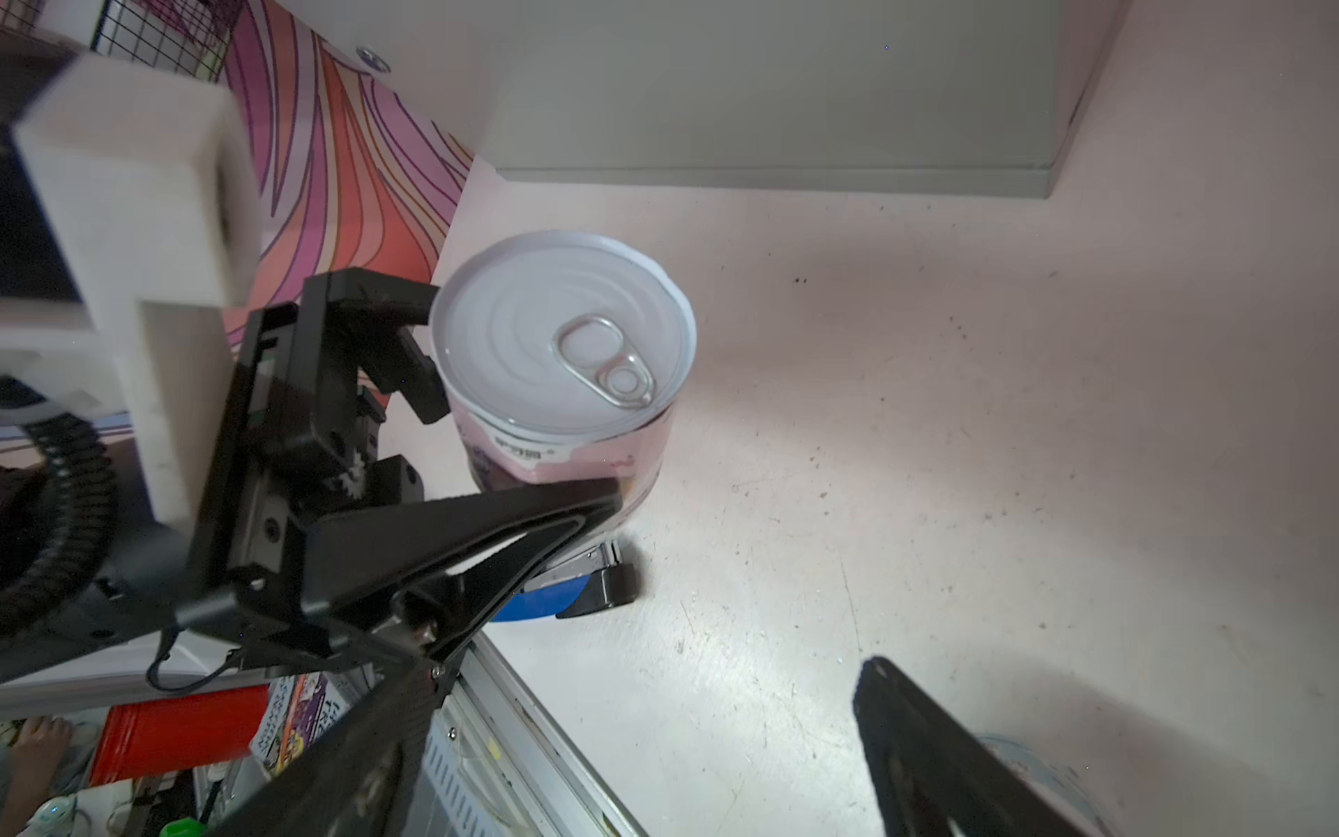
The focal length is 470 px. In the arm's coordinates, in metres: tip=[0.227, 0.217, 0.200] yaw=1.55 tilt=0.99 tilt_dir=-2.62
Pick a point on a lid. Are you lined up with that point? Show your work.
Lid: pixel (560, 323)
Going straight down, the gripper lands at: (869, 624)
Offset right in the picture ≈ -0.028 m
Offset up in the picture ≈ 0.086 m
Picture right, in the arm's axes = (cos(yaw), sin(yaw)) = (cos(1.55), sin(1.55)) = (0.021, 1.000)
Picture up, in the arm's axes = (-sin(yaw), cos(yaw)) = (-1.000, 0.021)
Move = offset right · picture right + offset up · picture up = -0.028 · (0.021, 1.000) + 0.086 · (-1.000, 0.021) = (-0.087, -0.026) m
Goal = tip + move = (0.227, 0.217) + (-0.087, -0.026) = (0.140, 0.191) m
Length of the move = √((-0.087)² + (-0.026)²) = 0.091 m
Lined up (within 0.02 m)? 0.091 ≥ 0.02, so no
